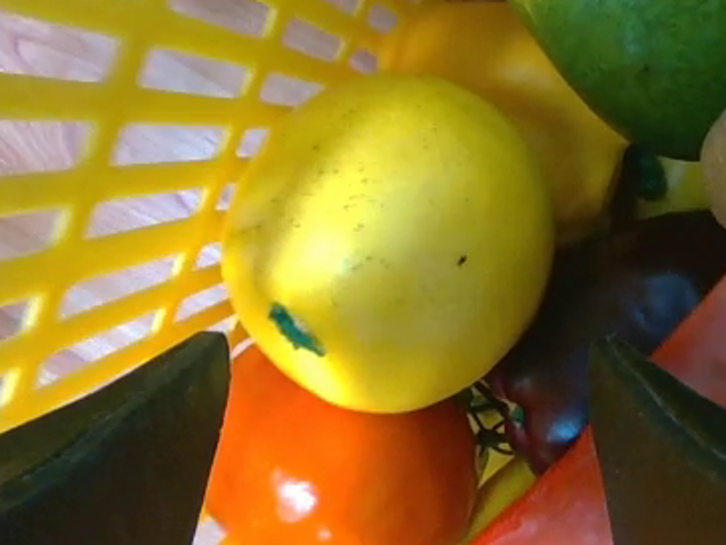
1. Based on this photo, what's the distance between the spot at pixel (411, 246) and the spot at pixel (322, 200)? (in metres) No need to be exact.
0.02m or so.
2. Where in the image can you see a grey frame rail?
No grey frame rail in view, so I can't say.
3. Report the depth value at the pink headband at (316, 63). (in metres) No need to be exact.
No pink headband in view, so I can't say.
4. Check which of the spot at pixel (429, 462) and the spot at pixel (565, 468) is farther from the camera.
The spot at pixel (429, 462) is more distant.
5. How much distance separates the camera from the orange-red fruit at (336, 486)? (in metres) No need to be exact.
Estimated at 0.20m.
6. Point to a yellow round fruit, then give the depth in metres.
(385, 238), 0.16m
